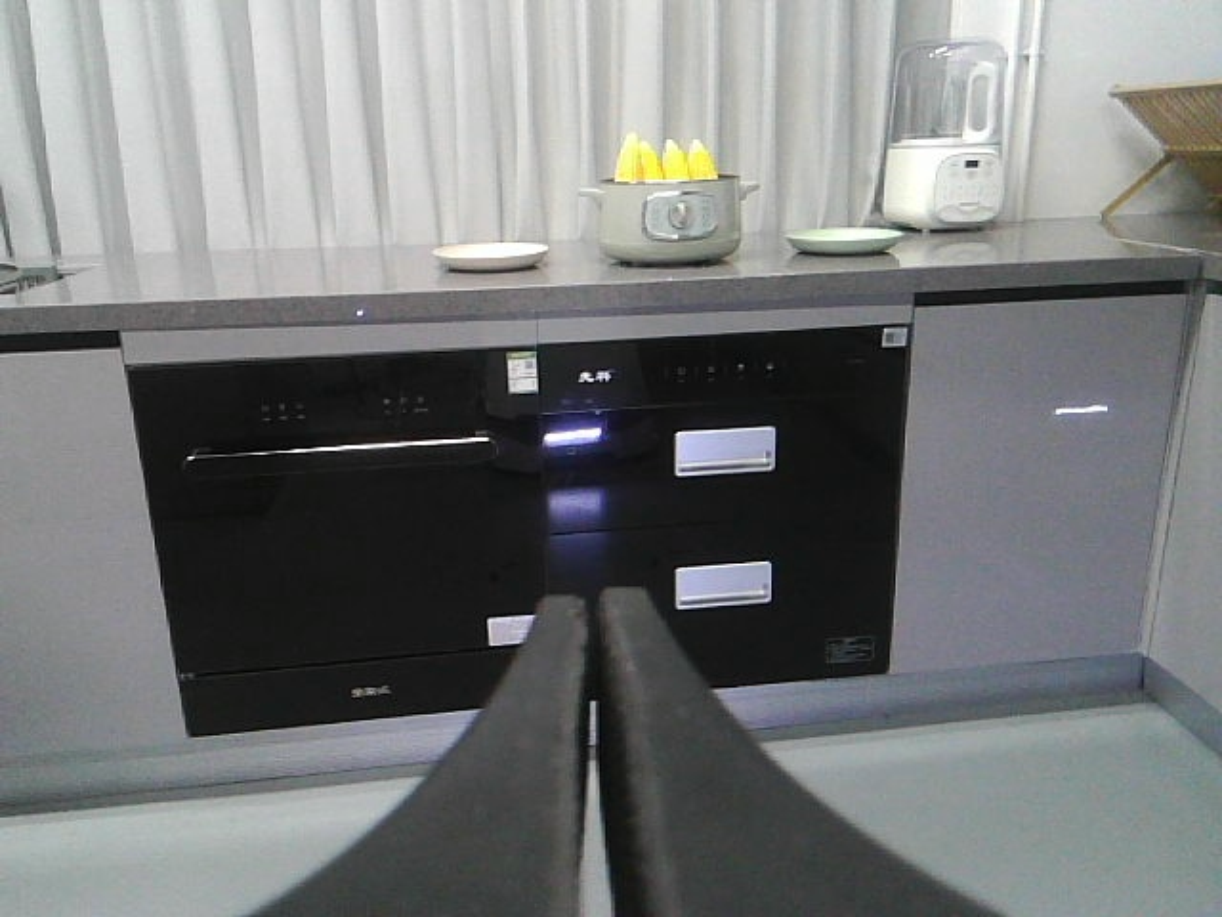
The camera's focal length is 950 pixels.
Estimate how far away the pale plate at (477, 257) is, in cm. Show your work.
Actual span: about 17.6 cm
Endpoints: (436, 257), (545, 257)
Span in the image = 545 - 436 = 109 px
Depth = focal length * actual span / span in the image = 950 * 17.6 / 109 = 153.4 cm
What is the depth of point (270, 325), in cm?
135.9
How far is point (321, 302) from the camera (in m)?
1.357
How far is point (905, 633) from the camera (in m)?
1.651
